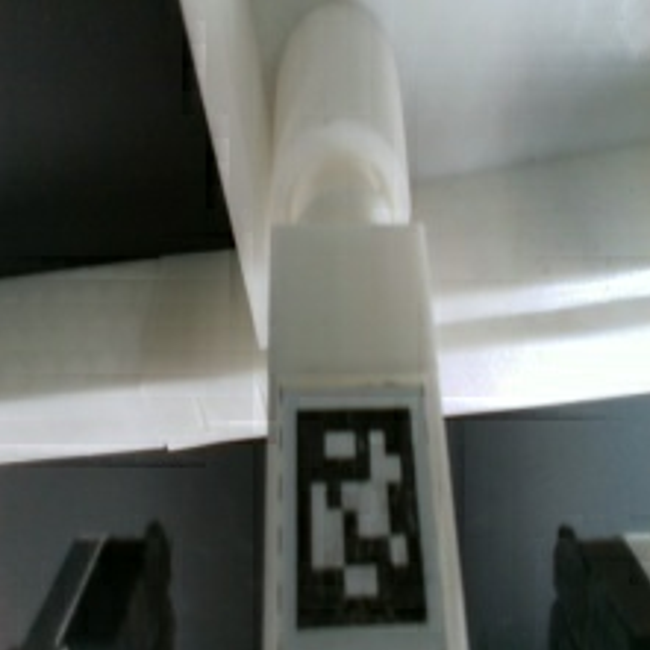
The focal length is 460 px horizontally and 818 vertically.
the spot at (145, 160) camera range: 13.7 centimeters.
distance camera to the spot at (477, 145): 13.4 centimeters.
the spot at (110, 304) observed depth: 14.3 centimeters.
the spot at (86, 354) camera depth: 13.8 centimeters.
